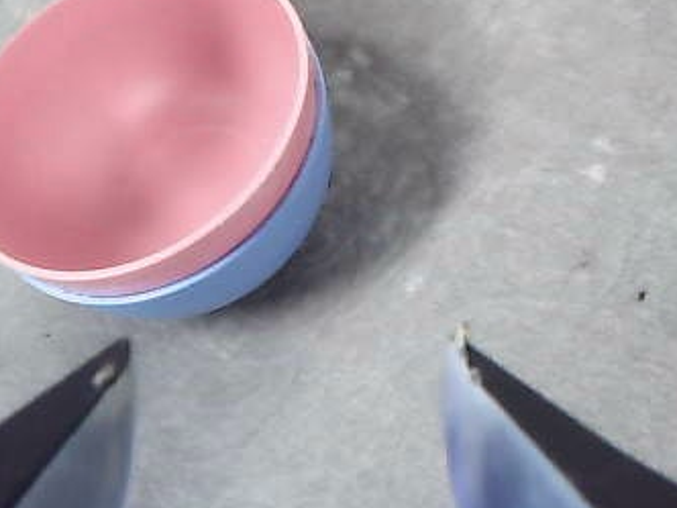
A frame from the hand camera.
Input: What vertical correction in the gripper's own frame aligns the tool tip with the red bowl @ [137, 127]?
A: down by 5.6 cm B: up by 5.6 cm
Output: A
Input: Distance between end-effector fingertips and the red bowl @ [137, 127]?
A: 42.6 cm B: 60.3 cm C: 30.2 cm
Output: C
